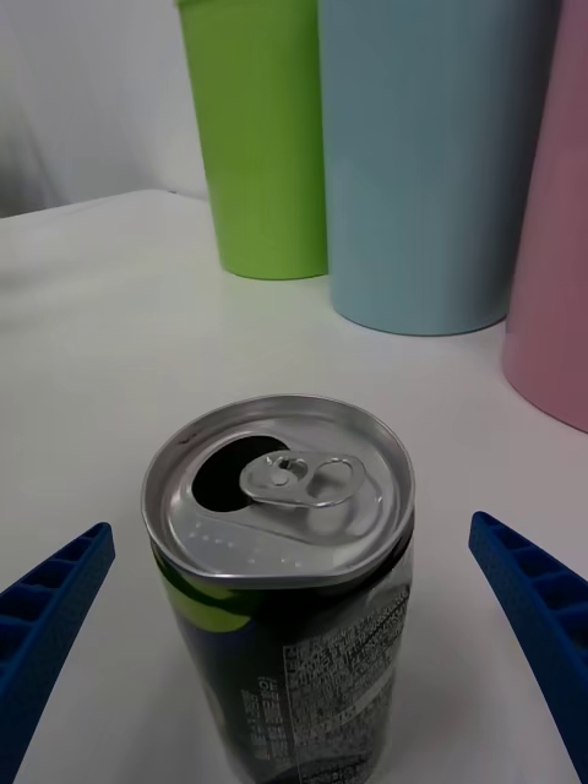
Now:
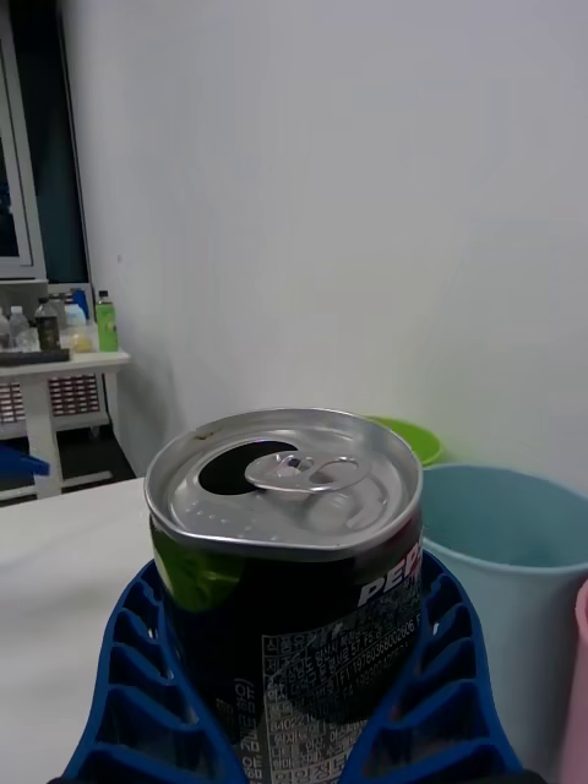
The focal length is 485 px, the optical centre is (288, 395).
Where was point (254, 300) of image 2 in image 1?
out of view
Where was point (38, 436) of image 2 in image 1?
out of view
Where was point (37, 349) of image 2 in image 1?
out of view
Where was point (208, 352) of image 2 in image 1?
[69, 77]
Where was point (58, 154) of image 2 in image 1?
out of view
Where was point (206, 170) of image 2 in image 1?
out of view
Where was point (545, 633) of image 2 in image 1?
[512, 34]
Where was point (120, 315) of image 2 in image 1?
out of view
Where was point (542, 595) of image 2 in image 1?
out of view
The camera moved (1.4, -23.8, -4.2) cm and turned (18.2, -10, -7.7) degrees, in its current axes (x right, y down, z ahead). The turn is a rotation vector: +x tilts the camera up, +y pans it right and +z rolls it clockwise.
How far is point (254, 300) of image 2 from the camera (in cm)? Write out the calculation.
Same point in image 1: out of view, so can't triangulate
Estimated depth ≈ 95.5 cm
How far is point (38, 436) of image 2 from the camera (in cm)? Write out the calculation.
Same point in image 1: out of view, so can't triangulate
Estimated depth ≈ 158.0 cm
